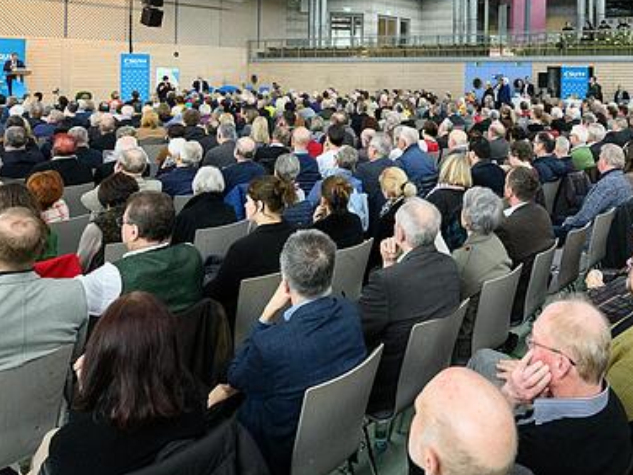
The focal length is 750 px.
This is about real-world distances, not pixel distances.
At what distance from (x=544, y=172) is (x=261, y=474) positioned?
5.49 m

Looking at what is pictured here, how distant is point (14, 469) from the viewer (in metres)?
3.00

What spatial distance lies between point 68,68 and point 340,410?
21.5 meters

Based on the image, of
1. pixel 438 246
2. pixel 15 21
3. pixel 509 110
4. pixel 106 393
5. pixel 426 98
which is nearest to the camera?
pixel 106 393

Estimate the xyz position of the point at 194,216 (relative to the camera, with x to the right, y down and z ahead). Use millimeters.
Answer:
(-743, -128, 4547)

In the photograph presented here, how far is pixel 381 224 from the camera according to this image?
16.3 ft

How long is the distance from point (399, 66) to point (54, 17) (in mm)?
11064

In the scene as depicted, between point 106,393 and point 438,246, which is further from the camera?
point 438,246

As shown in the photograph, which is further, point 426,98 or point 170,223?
point 426,98

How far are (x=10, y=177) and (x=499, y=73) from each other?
1897 cm

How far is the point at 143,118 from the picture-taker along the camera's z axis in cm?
1007

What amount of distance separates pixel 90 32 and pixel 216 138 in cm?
1629

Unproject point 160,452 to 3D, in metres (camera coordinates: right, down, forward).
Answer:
(-0.34, 0.47, 1.63)

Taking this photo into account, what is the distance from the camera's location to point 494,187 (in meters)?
6.27

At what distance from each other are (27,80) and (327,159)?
1624 cm

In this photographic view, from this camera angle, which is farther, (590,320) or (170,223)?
(170,223)

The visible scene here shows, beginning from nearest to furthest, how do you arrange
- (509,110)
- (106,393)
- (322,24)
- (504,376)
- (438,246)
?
(106,393) → (504,376) → (438,246) → (509,110) → (322,24)

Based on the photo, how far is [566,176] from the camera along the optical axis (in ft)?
22.4

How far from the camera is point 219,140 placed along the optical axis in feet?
27.3

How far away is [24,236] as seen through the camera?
2.37 m

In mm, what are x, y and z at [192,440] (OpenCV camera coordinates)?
(-275, 449, 1657)

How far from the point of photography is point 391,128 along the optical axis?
30.2 ft

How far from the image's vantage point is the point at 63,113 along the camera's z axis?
10952 mm
